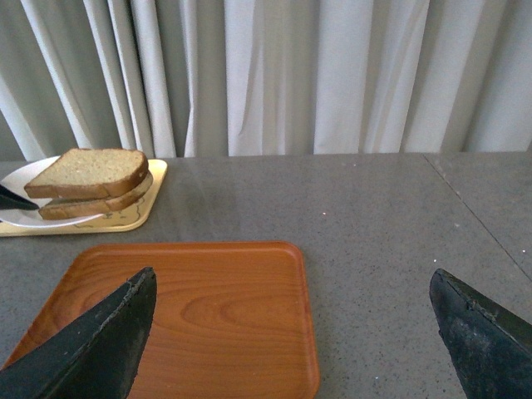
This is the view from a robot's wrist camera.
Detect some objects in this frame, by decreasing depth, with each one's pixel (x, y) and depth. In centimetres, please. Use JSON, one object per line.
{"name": "white curtain", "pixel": [160, 78], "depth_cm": 61.4}
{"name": "yellow tray", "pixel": [134, 216], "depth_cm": 53.5}
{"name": "bread slice", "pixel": [78, 173], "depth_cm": 47.8}
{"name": "bread slice", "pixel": [57, 209], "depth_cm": 46.5}
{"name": "brown wooden tray", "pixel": [232, 320], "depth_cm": 36.7}

